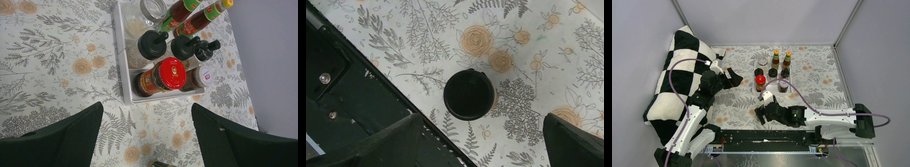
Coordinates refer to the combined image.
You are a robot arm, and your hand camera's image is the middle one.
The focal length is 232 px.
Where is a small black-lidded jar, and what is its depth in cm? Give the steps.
Position in the image: (469, 94)
Endpoints: (445, 104), (492, 85)
Size in pixels = sqrt((492 - 445)^2 + (104 - 85)^2) = 51 px
True size ≈ 4.1 cm
Depth = focal length * true size / size in pixels = 232 * 4.1 / 51 = 18.7 cm
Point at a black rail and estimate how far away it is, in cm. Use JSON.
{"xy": [372, 98], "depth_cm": 30.0}
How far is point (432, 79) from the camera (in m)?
0.29
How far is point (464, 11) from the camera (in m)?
0.29
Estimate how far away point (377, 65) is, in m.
0.30
